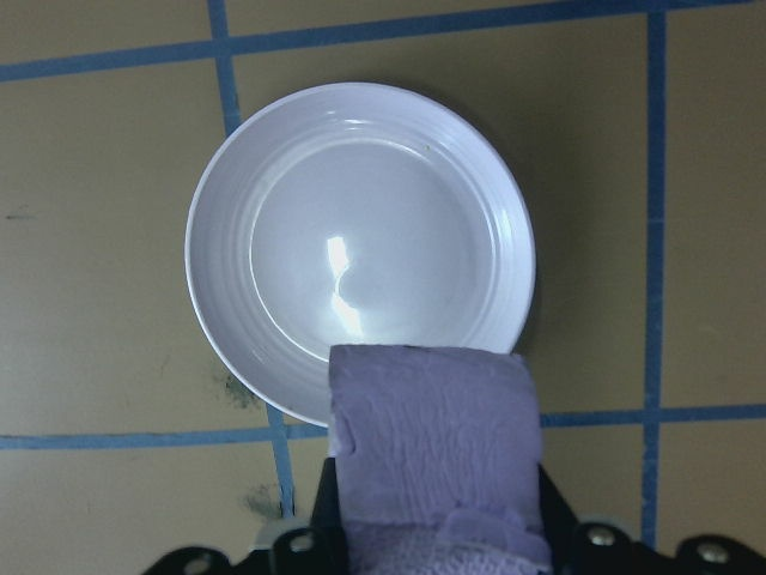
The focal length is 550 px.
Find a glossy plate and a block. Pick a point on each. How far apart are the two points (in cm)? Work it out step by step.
Glossy plate: pixel (229, 289), depth ≈ 33.6 cm
Block: pixel (433, 445), depth ≈ 14.4 cm
Difference across the image ≈ 11.6 cm
Depth difference = 33.6 - 14.4 = 19.2 cm
Distance = sqrt(difference across the image^2 + depth difference^2) = sqrt(11.6^2 + 19.2^2) = 22.4 cm
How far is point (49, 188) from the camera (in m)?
0.34
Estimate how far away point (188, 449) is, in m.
0.38
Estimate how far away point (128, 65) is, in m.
0.32
